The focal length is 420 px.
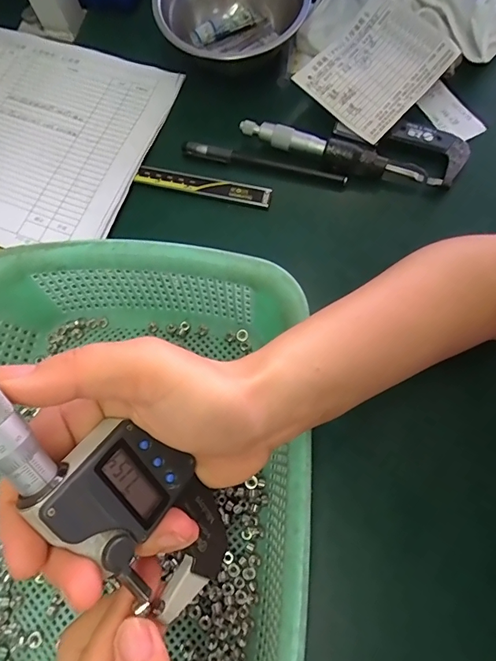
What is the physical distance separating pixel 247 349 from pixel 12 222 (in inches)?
8.52

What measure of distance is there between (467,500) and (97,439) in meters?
0.258

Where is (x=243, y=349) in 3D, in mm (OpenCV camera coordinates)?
(-3, 14, 312)

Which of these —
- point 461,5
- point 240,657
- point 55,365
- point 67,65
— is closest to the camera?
point 55,365

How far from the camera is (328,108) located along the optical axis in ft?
1.122

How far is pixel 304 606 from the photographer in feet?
0.683

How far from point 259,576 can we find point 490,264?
0.779 ft

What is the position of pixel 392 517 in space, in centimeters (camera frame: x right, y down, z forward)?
(10.2, 13.3, 29.7)

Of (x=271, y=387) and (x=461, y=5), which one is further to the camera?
(x=461, y=5)

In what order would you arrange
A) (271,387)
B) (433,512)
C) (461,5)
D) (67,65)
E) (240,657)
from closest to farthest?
(271,387) → (240,657) → (433,512) → (461,5) → (67,65)

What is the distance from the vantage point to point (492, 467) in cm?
29.4

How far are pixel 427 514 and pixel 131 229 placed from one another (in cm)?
31.3

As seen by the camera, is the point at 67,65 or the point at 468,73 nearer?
the point at 468,73

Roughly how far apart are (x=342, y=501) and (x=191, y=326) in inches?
6.59

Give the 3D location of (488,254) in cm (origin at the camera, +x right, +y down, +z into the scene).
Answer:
(14.1, -4.5, 24.6)

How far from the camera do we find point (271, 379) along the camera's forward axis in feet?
0.577

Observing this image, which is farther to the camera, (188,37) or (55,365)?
(188,37)

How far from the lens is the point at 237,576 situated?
0.269 meters

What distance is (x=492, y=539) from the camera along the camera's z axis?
0.281m

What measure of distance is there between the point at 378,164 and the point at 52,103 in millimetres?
290

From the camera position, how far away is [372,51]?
0.346 meters

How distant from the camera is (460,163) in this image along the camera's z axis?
1.101 feet

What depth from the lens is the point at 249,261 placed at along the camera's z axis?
256 millimetres
